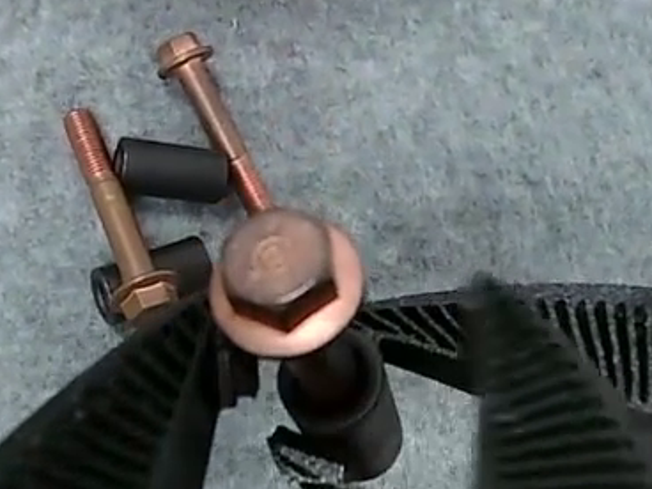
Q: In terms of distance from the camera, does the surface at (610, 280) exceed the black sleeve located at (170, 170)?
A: yes
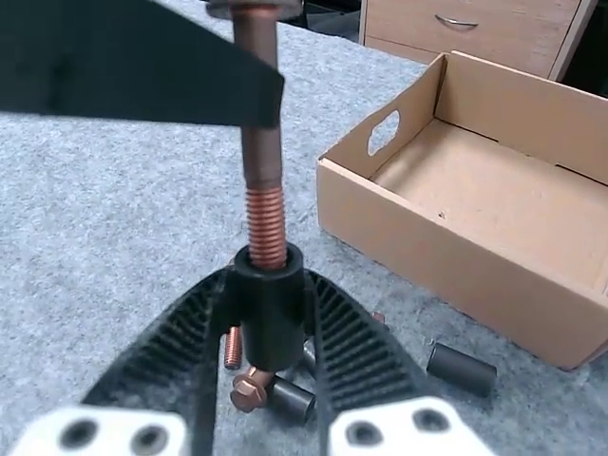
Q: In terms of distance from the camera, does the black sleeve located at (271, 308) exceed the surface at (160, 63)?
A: yes
